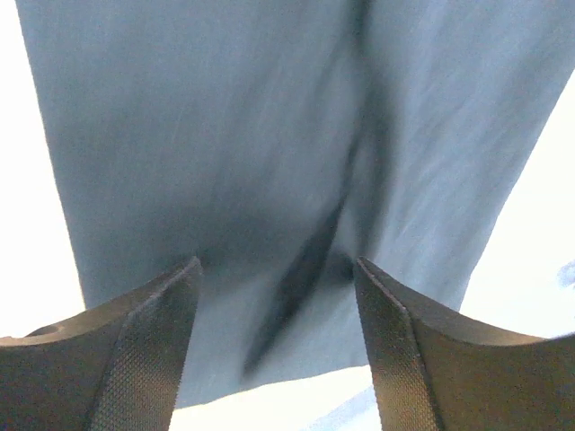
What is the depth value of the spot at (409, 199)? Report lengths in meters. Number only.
0.176
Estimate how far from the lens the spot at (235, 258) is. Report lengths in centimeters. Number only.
15.7
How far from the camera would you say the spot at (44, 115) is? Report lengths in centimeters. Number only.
10.6
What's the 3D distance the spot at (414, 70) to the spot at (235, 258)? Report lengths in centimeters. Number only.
10.7
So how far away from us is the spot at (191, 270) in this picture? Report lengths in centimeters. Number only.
14.0
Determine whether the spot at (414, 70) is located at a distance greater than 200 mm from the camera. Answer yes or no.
No
